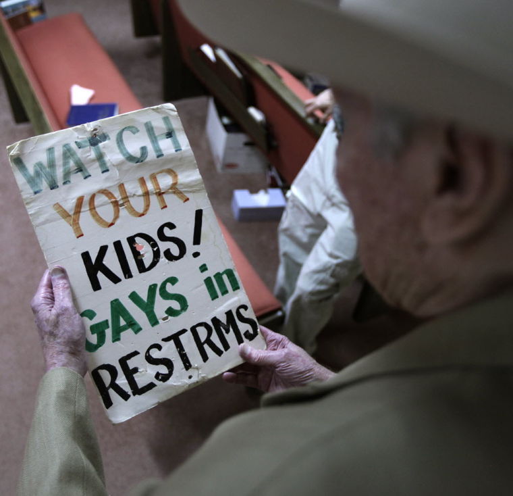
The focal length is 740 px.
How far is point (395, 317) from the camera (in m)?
2.756
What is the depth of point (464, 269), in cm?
105.9
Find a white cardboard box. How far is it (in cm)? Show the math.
Location: (232, 147)
Opposite edges: (206, 114), (255, 172)
Size in the image = √((255 − 206)² + (172 − 114)²) = 76 px
Actual size ≈ 32.0 cm
Depth = focal length × actual size ÷ size in the image = 740 × 32.0 ÷ 76 = 311.6 cm
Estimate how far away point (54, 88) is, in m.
2.719
